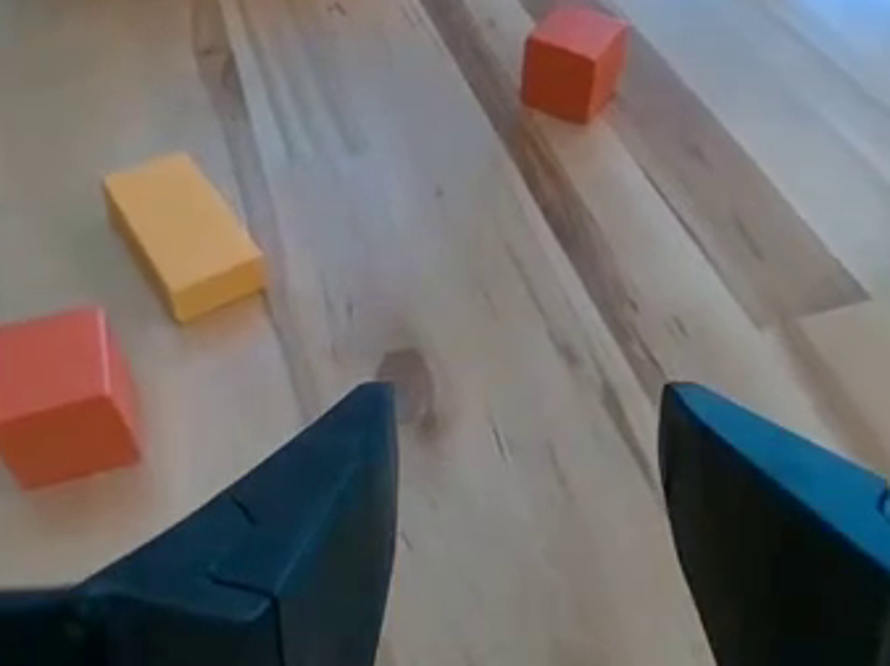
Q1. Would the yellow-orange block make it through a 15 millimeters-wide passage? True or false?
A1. false

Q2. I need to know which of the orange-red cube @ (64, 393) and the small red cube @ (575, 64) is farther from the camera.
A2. The small red cube lies farther out.

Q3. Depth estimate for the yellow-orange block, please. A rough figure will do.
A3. It's about 261 millimeters away.

